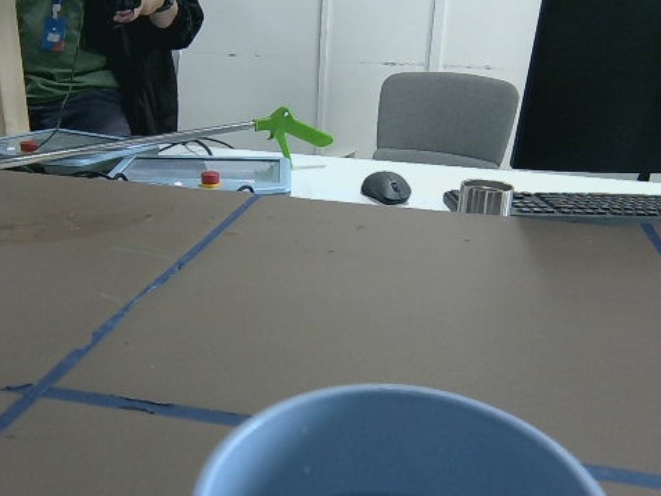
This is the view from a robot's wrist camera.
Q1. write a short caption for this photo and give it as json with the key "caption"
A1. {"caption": "a brown work surface marked with blue tape, with a desk and a grey chair behind it"}

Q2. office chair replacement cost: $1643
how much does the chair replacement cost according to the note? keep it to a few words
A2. $1643

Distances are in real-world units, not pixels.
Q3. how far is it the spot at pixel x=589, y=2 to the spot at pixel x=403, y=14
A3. Approximately 1859 mm.

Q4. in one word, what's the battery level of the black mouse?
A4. unknown

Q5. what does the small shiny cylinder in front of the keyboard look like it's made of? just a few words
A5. some kind of metal

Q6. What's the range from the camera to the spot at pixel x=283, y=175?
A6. Approximately 1067 mm.

